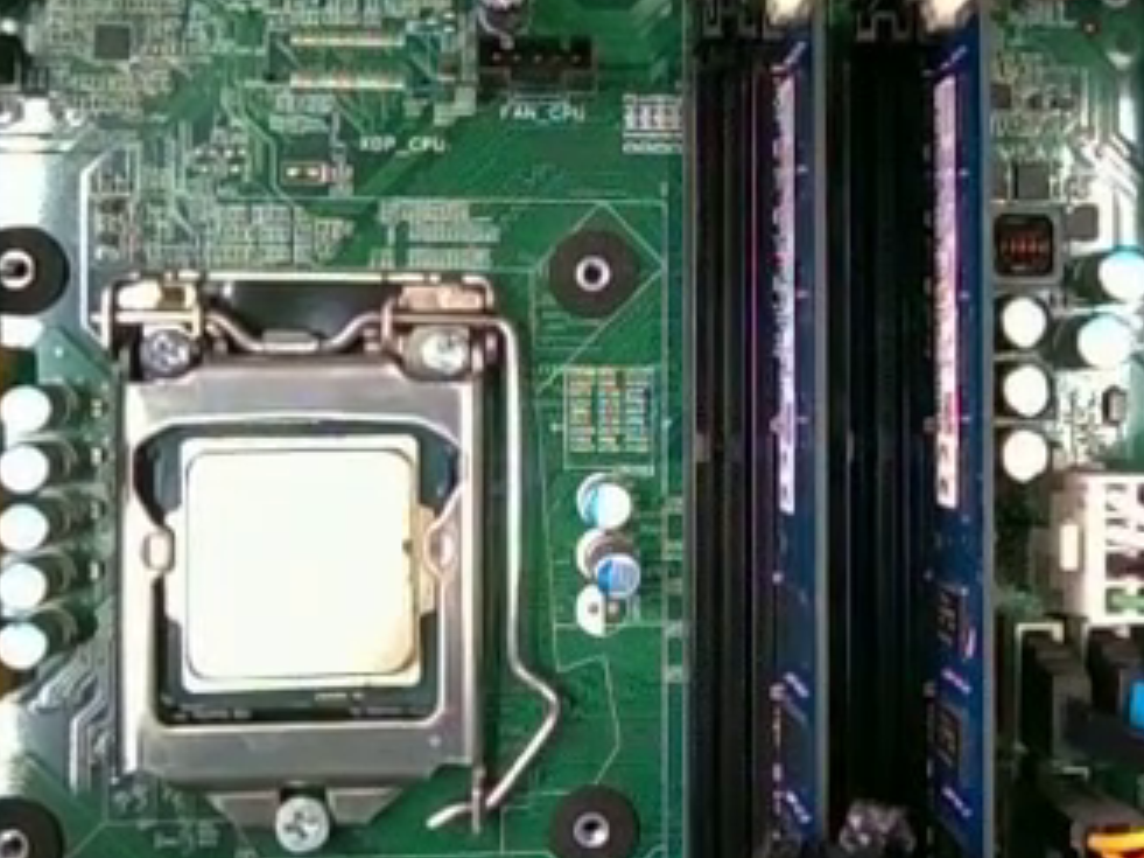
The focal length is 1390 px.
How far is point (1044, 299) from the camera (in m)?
0.190
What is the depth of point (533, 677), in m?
0.183
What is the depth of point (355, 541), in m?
0.179
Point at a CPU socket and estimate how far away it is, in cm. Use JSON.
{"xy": [313, 432], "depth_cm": 18.0}
